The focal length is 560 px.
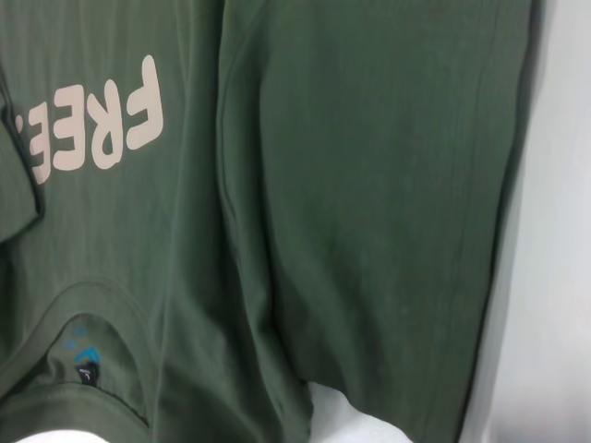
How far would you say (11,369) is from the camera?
0.377 m

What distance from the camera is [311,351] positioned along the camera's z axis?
23.6 cm

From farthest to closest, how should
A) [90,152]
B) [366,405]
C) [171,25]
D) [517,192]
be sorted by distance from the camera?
[90,152] > [171,25] > [366,405] > [517,192]

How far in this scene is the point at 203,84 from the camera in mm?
251

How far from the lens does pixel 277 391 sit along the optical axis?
0.771 ft

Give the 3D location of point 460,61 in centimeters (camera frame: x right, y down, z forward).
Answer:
(5.6, -5.7, 19.7)

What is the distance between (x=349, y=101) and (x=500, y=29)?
0.202 ft

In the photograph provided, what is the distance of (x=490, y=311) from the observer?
0.643ft

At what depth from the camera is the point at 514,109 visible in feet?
0.613

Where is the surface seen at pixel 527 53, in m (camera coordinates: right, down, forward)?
(0.075, -0.056, 0.187)

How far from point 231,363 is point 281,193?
7.8 centimetres

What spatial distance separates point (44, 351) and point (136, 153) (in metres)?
0.157

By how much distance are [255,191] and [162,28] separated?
0.119 metres

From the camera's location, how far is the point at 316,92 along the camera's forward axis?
0.233m

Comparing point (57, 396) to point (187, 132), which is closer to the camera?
point (187, 132)

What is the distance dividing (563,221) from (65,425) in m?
0.316

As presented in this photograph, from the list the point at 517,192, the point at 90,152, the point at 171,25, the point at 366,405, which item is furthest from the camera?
the point at 90,152

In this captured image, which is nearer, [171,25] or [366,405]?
[366,405]

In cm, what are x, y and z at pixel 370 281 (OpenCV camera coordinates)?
(2.7, 2.2, 21.9)

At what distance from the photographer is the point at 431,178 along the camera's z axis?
0.205m

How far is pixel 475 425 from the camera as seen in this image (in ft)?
0.657

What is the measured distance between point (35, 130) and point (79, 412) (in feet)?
0.630

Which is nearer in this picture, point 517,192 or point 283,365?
point 517,192
